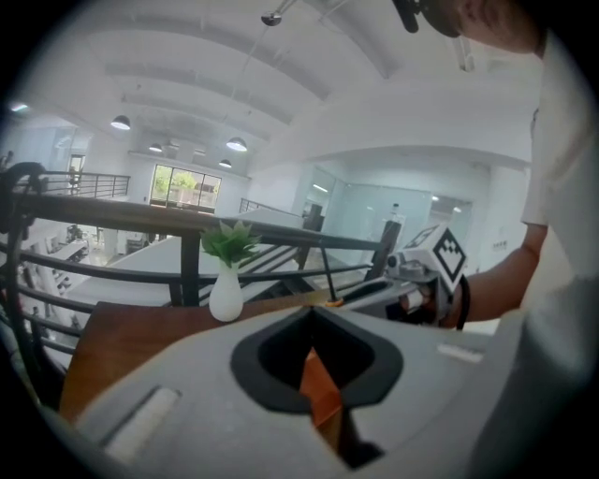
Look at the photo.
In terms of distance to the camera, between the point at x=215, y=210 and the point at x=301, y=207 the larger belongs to the point at x=215, y=210.
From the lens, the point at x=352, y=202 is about 4.00 m away.
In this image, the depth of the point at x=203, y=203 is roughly 4.55 m.
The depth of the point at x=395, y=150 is 1.40 m.
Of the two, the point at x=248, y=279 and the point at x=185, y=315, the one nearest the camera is the point at x=185, y=315.
